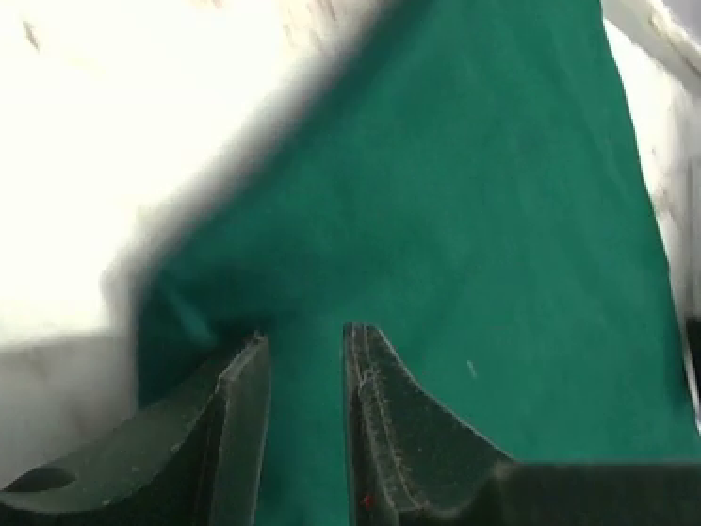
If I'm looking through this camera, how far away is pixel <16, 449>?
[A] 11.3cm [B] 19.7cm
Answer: A
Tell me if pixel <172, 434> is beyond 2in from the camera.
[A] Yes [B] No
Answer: A
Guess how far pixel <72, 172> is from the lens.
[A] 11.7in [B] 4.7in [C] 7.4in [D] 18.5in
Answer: B
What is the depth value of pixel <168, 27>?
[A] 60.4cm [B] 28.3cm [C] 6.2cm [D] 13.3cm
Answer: D
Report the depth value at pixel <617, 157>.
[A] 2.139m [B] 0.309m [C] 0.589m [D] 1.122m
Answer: B
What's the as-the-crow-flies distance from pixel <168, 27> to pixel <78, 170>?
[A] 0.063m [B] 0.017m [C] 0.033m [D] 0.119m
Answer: C
